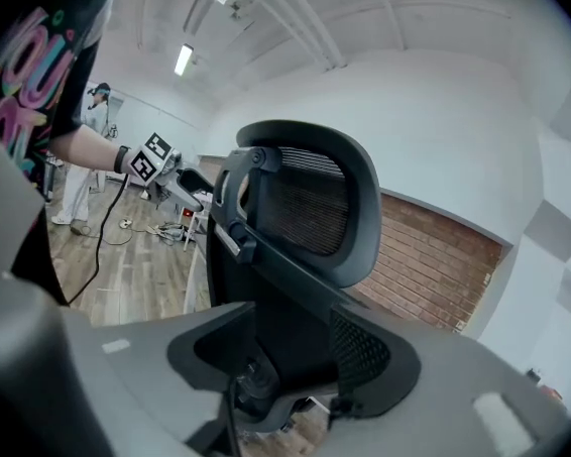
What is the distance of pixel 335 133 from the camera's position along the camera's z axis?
13.5 cm

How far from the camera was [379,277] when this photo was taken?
0.834m

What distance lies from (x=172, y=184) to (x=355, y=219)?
35.8 cm

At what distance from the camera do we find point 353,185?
0.152m

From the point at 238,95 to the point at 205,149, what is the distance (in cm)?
154.7

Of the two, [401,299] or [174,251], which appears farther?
[174,251]

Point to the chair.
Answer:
(311,201)

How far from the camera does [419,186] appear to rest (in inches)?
26.27

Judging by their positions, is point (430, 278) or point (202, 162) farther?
point (202, 162)

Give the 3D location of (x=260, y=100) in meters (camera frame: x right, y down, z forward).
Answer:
(-0.432, -2.130, 2.089)

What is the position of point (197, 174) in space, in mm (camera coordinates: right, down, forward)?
(-224, -138, 347)

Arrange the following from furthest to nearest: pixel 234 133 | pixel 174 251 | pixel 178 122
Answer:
pixel 178 122, pixel 234 133, pixel 174 251

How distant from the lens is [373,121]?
0.883m

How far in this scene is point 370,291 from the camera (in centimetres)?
85.2

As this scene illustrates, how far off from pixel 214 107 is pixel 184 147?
136.4cm

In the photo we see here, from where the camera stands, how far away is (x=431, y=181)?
62.1 cm

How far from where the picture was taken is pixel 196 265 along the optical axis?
758mm

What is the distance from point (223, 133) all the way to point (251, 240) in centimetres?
352.7
